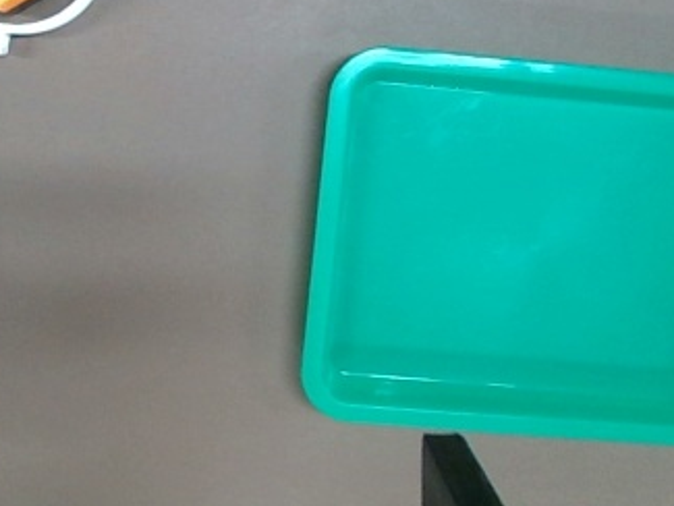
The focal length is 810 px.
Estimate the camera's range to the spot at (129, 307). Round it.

57cm

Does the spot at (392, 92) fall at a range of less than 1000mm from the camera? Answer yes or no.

Yes

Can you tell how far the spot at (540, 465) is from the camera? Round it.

65cm

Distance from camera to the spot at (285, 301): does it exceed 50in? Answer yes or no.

No

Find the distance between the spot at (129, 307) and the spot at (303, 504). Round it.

20cm

